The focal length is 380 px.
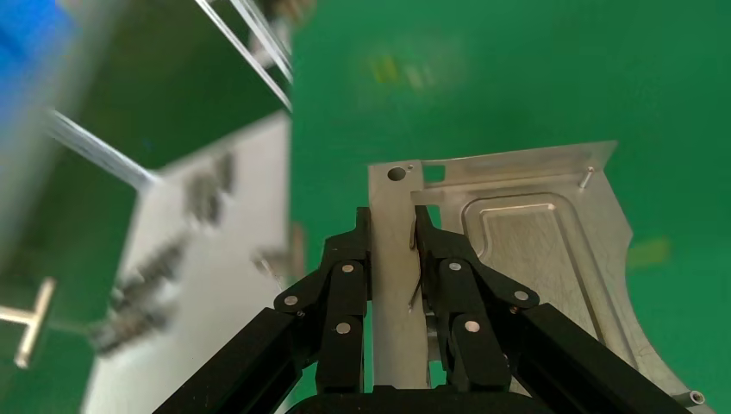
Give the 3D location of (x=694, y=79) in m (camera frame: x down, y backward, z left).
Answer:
(-0.116, -0.327, -0.288)

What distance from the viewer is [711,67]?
0.326m

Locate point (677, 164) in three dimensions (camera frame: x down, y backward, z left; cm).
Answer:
(-3.9, -30.2, -25.2)

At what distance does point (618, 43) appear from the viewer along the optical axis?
0.372 m

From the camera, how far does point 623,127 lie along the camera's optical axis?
1.087 feet

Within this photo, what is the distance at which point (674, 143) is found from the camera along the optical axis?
0.310 metres

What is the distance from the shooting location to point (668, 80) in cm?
33.5

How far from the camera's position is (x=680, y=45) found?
13.61 inches

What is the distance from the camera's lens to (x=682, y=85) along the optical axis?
1.077ft

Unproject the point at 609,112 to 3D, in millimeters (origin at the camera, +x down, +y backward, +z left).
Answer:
(-91, -342, -224)

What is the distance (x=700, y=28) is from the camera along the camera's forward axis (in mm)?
346

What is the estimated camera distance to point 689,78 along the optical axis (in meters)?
0.329
